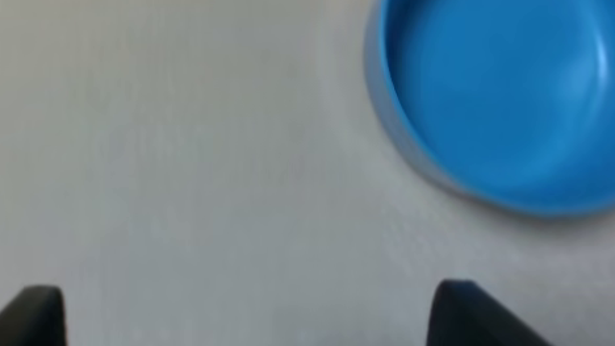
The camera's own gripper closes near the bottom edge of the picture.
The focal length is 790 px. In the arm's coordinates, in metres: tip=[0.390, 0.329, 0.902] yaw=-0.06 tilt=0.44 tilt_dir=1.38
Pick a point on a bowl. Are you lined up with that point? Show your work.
Bowl: at (509, 34)
Spot straight below the gripper: (199, 238)
Offset right in the image ≈ 0.120 m
Offset up in the image ≈ 0.078 m
Image right, in the arm's axes = (cos(yaw), sin(yaw)) = (cos(-0.06), sin(-0.06)) = (0.998, -0.060)
Image up, in the arm's axes = (-sin(yaw), cos(yaw)) = (0.060, 0.998)
Move = offset right × image right + offset up × image up = 0.120 × (0.998, -0.060) + 0.078 × (0.060, 0.998) = (0.124, 0.071) m
Target = tip + move = (0.390, 0.329) + (0.124, 0.071) = (0.514, 0.400) m
Length of the move = √(0.124² + 0.071²) = 0.143 m
Lined up (within 0.02 m)? 0.143 ≥ 0.02, so no
